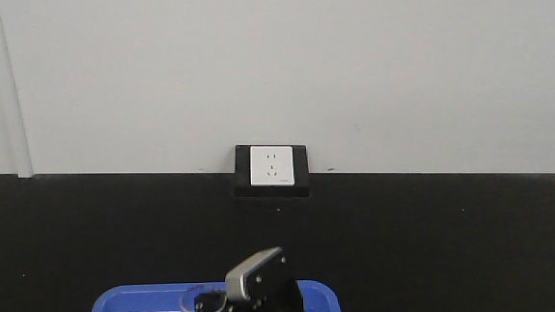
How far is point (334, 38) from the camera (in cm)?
89.0
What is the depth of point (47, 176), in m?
1.01
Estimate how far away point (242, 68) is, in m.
0.92
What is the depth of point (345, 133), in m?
0.97
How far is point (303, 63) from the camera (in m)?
0.91
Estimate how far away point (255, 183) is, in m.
0.92
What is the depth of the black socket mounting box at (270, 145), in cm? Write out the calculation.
True span ≈ 14.5 cm
Edges: (235, 146), (305, 144)
Apparent span = √((305 - 235)² + (146 - 144)²) = 70 px
Focal length ≈ 470 px
Distance = focal length × true span / apparent span = 470 × 14.5 / 70 = 97.4 cm
